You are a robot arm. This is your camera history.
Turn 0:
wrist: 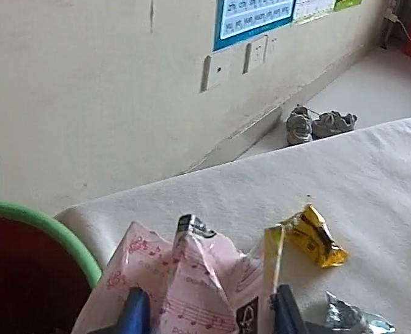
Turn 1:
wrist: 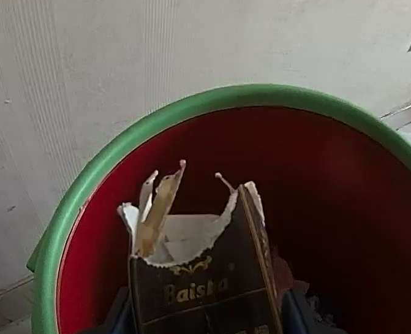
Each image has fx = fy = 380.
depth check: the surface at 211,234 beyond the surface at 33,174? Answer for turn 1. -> no
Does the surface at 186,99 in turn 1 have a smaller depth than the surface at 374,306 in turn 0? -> yes
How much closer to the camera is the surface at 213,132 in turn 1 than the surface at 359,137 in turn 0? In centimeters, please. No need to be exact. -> 25 cm
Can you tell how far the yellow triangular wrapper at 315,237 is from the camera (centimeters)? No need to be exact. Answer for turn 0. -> 31 cm
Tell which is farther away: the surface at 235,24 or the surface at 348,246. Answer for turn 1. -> the surface at 235,24
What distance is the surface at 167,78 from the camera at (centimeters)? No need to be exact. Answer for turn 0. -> 72 cm
